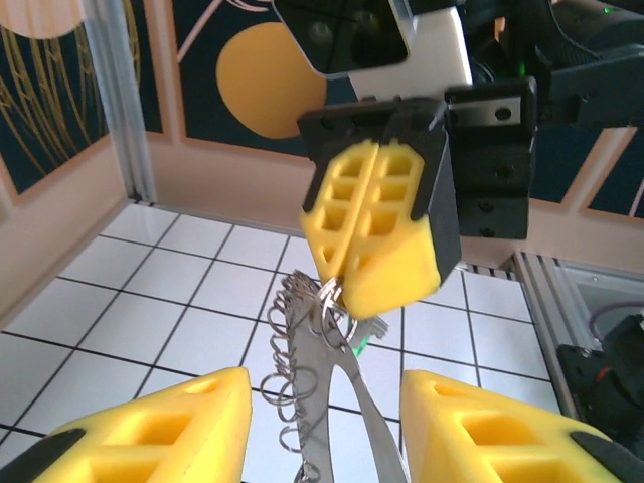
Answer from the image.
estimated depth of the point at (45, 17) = 50.8 centimeters
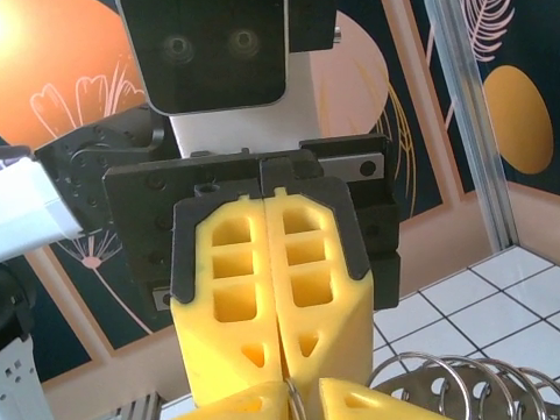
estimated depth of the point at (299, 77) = 15.2 centimeters
